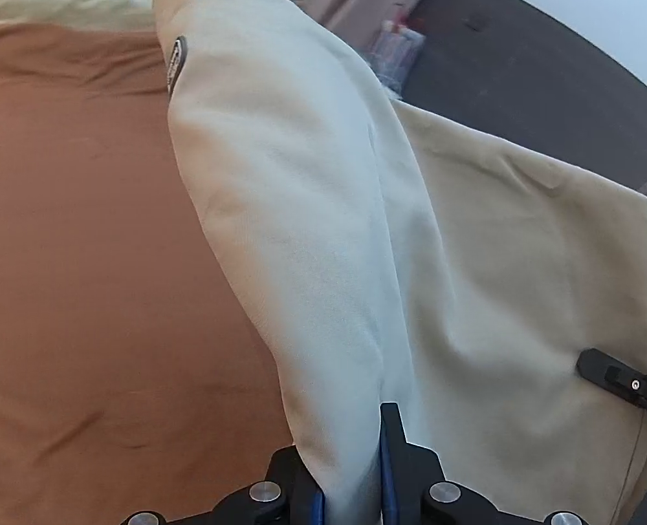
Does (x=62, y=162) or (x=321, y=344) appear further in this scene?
(x=62, y=162)

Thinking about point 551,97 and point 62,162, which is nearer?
point 62,162

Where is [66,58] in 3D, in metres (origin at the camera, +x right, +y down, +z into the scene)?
(-0.460, -0.379, 0.532)

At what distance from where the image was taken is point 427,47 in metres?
1.540

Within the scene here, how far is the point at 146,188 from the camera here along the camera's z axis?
0.460 meters

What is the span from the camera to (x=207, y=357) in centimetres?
34.3

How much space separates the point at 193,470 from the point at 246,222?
251 mm

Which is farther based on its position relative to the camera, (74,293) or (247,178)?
(74,293)

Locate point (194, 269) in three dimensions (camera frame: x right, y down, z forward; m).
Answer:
(-0.138, 0.006, 0.409)

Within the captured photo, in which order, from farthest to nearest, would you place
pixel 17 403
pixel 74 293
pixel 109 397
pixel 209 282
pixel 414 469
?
pixel 209 282, pixel 74 293, pixel 109 397, pixel 17 403, pixel 414 469

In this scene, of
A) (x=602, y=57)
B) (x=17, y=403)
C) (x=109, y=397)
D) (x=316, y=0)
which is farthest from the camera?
(x=316, y=0)

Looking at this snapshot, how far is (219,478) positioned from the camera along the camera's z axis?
10.55 inches

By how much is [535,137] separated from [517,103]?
0.506ft

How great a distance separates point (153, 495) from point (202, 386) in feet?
0.354

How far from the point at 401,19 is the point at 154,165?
147.3cm

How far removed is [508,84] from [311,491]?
5.180ft

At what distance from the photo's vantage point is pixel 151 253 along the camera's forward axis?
0.394m

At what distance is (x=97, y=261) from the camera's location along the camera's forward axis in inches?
13.83

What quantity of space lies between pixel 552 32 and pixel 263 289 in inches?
63.71

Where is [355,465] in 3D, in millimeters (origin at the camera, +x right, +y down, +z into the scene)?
(7, 48, 86)

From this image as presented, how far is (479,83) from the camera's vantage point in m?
1.378

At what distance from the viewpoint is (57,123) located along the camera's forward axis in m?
0.457

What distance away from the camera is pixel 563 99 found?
113.0 centimetres
